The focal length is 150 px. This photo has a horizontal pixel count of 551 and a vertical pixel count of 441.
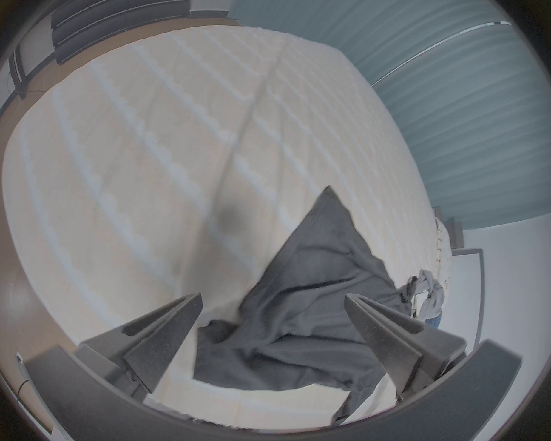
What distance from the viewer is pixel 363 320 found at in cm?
6.9

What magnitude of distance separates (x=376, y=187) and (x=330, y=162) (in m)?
0.185

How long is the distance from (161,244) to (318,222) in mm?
203

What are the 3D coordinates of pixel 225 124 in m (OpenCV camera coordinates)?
(-0.065, -0.125, 0.177)

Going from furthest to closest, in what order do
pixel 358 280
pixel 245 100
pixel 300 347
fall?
pixel 358 280
pixel 245 100
pixel 300 347

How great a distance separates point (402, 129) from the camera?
941 mm

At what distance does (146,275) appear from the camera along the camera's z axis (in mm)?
114

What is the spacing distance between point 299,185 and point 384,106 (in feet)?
3.539

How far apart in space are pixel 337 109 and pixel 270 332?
1.596ft

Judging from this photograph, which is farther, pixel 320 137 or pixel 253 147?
pixel 320 137

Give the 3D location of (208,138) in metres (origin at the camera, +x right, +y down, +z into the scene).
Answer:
(-0.081, -0.099, 0.165)

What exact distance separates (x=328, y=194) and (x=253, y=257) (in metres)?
0.162

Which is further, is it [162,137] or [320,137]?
[320,137]

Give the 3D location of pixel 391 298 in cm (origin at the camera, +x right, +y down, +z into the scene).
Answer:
(30.2, 19.9, 31.7)

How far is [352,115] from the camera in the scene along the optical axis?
37.6cm

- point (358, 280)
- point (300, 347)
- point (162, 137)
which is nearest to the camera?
point (162, 137)

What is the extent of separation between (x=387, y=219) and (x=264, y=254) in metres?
0.365

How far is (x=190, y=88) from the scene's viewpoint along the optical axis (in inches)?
6.23

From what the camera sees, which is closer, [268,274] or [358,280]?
[268,274]

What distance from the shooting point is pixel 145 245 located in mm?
119

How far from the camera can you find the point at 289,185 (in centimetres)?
21.2

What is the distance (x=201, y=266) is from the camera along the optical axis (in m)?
0.143

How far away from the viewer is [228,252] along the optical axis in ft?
0.523
